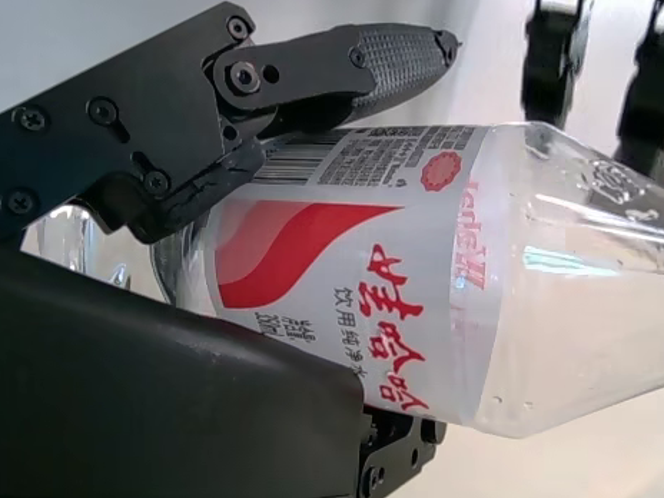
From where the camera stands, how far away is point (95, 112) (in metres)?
0.075

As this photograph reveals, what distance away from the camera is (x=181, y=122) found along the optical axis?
81 millimetres

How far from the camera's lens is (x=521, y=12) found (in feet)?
1.068

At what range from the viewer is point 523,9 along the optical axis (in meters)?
0.325

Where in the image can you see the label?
(357, 256)
